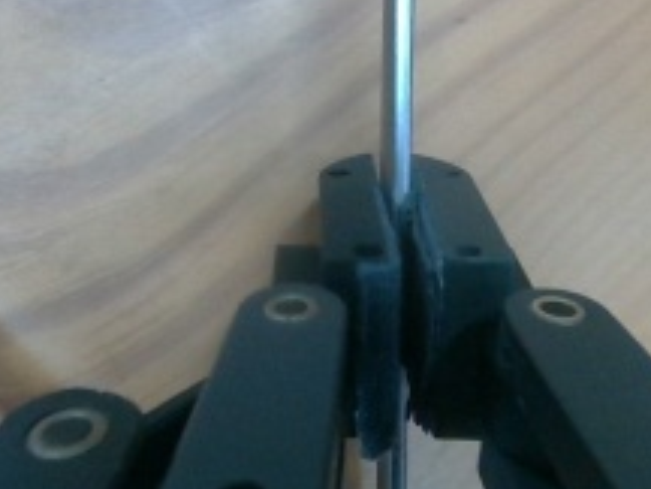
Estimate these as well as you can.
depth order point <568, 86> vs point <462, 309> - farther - Point <568, 86>.
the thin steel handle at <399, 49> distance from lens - 9.3 cm.
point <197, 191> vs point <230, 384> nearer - Point <230, 384>.
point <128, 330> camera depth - 10.3 cm.
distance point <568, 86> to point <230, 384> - 8.5 cm.
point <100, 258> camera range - 10.2 cm.
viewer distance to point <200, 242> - 10.5 cm.
